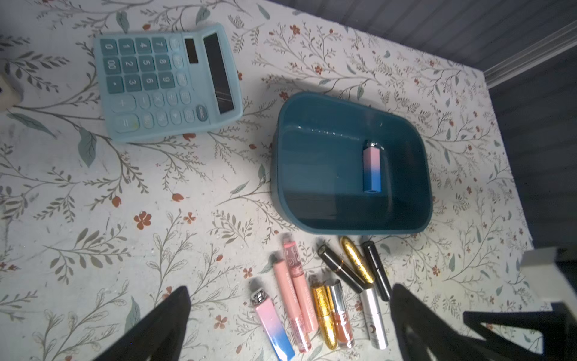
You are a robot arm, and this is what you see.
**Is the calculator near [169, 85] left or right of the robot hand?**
left

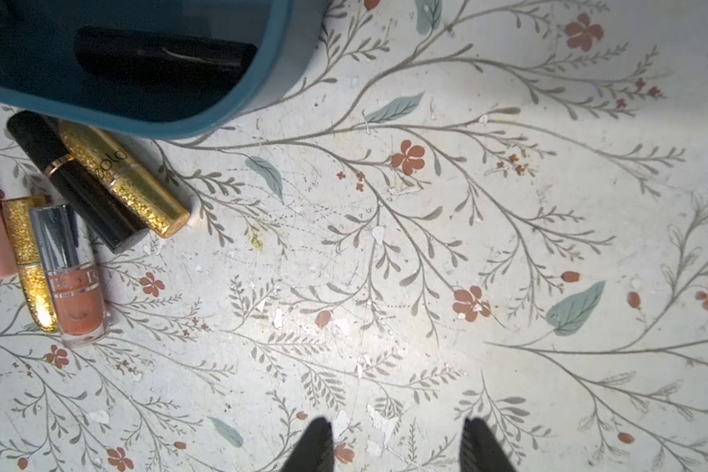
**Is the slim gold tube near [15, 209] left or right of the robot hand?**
left

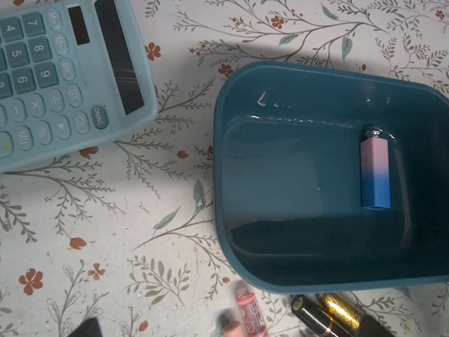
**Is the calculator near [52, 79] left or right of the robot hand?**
left

